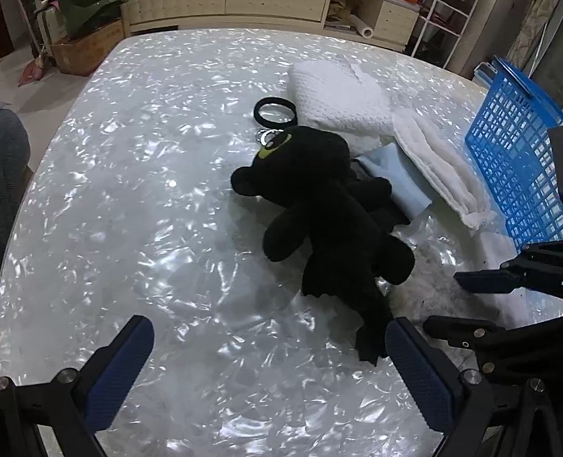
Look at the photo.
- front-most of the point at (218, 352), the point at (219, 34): the point at (218, 352)
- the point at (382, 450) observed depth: 125 millimeters
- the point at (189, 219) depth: 185 millimeters
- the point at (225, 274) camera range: 170 millimeters
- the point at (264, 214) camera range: 196 millimeters
